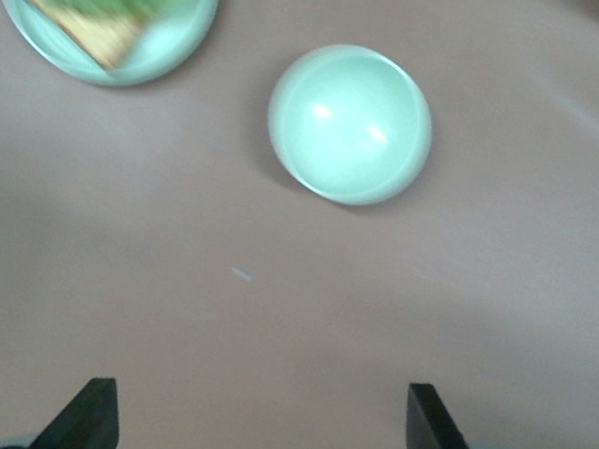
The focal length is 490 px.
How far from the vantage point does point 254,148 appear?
0.488 m

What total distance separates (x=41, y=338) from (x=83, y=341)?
0.042 m

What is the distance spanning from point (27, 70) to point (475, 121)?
1.467 ft

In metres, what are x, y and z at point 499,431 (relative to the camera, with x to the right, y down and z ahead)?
(0.203, 0.211, 0.501)

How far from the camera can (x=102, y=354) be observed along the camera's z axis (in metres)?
0.489

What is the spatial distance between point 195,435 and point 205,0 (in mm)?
429

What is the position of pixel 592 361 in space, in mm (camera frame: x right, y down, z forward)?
(297, 140, 501)

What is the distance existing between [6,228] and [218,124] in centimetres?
23.4

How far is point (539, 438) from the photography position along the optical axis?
502 mm

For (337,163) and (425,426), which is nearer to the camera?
(425,426)

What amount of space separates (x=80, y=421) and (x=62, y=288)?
402 mm

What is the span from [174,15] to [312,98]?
0.157m

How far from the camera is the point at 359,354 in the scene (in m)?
0.496

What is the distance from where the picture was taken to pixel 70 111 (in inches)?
18.98

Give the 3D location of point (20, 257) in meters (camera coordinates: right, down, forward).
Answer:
(-0.278, 0.033, 0.485)

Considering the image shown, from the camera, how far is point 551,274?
1.634ft

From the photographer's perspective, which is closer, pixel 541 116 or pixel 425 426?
pixel 425 426

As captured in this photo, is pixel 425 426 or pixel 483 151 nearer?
pixel 425 426

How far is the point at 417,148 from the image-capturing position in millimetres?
444

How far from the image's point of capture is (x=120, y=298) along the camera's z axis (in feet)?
1.601

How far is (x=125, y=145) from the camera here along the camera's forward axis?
48.4 centimetres
